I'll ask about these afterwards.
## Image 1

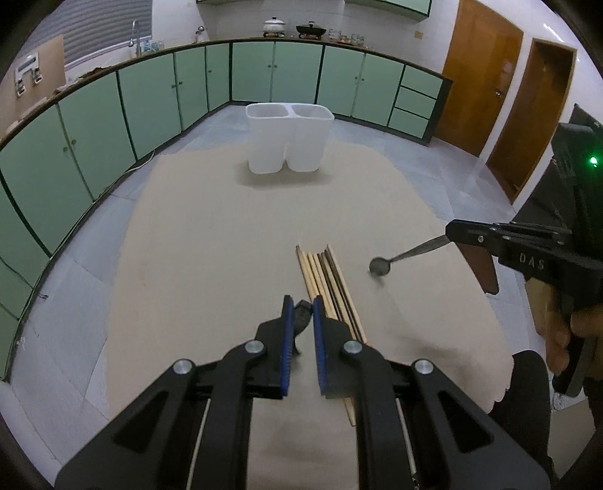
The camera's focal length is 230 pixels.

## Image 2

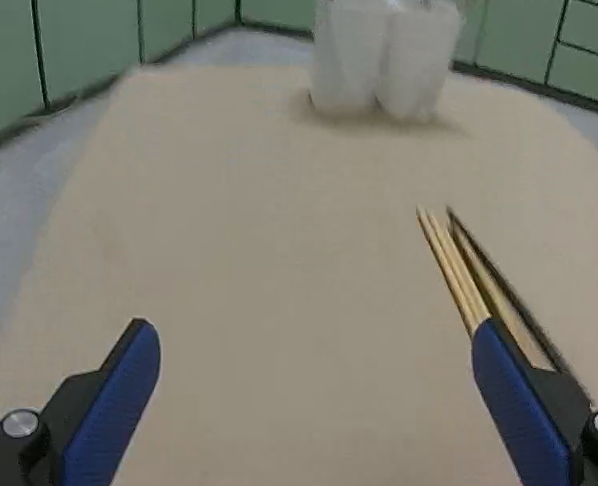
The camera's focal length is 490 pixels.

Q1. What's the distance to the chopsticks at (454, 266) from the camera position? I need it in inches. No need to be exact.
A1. Around 13 inches.

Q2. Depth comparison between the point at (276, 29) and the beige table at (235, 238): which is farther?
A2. The point at (276, 29).

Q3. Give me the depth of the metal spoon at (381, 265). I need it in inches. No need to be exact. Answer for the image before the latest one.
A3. Around 12 inches.

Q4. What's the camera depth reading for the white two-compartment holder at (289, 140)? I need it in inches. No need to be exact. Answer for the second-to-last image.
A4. Around 15 inches.

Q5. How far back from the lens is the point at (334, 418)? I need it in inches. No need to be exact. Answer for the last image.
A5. Around 9 inches.

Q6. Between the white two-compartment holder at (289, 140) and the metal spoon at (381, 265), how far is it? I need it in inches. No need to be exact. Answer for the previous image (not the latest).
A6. Around 10 inches.

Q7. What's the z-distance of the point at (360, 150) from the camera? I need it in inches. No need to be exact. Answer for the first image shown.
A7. Around 21 inches.

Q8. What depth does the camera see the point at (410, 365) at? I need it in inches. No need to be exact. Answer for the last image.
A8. Around 10 inches.

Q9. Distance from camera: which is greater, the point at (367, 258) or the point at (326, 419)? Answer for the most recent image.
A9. The point at (367, 258).

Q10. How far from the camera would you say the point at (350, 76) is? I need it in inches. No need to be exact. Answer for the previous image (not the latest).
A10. Around 65 inches.

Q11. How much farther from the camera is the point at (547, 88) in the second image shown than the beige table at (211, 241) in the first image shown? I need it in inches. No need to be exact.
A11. 69 inches.

